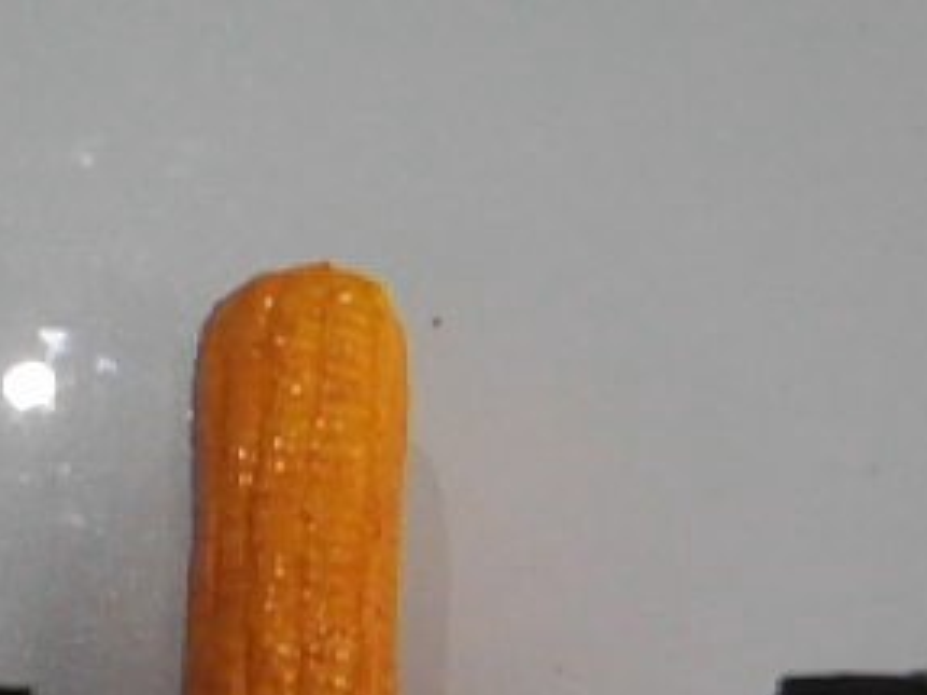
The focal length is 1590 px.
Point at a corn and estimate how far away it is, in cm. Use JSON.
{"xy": [298, 370], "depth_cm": 30.4}
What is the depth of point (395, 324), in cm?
32.0
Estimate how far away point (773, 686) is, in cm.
32.0
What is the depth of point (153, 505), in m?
0.338
